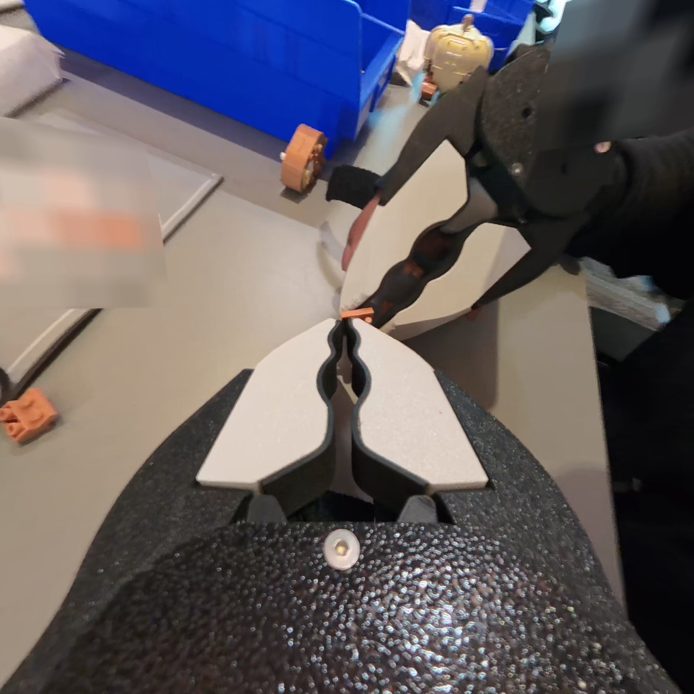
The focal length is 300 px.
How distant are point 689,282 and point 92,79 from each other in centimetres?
55.1

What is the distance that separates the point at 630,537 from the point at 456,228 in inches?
8.72

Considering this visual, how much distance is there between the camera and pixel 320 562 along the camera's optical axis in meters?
0.047

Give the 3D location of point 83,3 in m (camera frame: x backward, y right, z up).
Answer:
(-0.221, -0.197, 0.257)

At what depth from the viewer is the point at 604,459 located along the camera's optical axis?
196 millimetres

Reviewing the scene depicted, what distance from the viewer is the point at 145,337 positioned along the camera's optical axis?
0.524ft

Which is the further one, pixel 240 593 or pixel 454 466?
pixel 454 466

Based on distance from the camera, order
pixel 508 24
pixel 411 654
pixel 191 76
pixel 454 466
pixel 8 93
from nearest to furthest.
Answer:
1. pixel 411 654
2. pixel 454 466
3. pixel 8 93
4. pixel 191 76
5. pixel 508 24

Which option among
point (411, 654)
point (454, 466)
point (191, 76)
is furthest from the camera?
point (191, 76)

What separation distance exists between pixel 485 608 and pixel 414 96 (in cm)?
49.9

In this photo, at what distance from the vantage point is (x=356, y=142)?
299mm

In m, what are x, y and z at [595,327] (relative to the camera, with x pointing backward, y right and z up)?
(-0.409, 0.340, 0.026)

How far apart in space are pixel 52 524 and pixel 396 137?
400mm

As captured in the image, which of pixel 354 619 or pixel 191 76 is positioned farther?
pixel 191 76

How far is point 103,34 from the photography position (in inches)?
9.31

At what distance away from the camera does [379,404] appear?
8.2 centimetres

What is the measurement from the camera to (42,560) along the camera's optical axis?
11.2 centimetres

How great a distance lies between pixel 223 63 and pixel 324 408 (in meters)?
0.291

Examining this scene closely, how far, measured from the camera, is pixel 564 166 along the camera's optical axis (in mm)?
137

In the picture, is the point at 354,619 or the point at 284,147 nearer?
the point at 354,619

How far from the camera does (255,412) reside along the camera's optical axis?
0.079m

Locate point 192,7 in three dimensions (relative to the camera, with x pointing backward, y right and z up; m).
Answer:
(-0.204, -0.107, 0.233)

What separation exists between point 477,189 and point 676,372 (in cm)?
21.0
